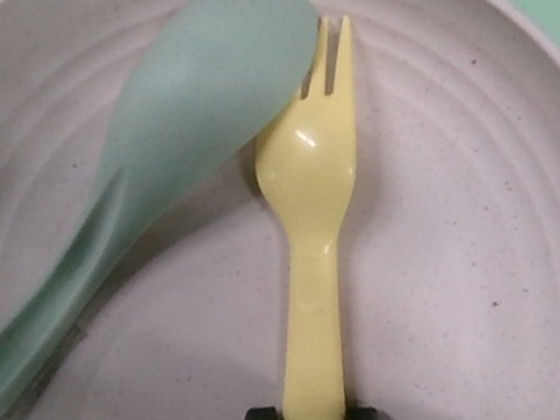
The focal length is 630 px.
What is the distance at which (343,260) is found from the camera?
15.3 centimetres

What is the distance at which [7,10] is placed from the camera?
0.156 m

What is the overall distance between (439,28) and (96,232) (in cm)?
9.6

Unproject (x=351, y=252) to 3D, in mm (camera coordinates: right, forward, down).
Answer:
(18, 153, 10)

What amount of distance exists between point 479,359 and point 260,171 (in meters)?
0.071

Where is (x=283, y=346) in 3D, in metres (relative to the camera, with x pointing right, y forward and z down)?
(0.001, 0.158, 0.034)

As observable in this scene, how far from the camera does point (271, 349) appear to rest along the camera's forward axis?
16.0cm

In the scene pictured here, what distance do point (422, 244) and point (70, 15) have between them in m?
0.101

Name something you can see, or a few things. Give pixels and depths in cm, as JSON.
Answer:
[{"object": "fork", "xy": [309, 235], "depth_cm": 15.2}, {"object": "plate", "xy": [512, 299], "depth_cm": 14.8}, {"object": "spoon", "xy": [138, 185], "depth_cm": 15.2}]

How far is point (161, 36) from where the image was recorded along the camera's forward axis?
15.4cm

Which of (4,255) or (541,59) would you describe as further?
(4,255)

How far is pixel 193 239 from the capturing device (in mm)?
164

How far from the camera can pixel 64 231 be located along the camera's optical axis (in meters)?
0.169

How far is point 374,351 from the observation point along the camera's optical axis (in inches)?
5.95

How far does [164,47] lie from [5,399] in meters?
0.098

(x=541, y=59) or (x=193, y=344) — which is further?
(x=193, y=344)

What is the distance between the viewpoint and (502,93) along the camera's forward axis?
0.145 meters
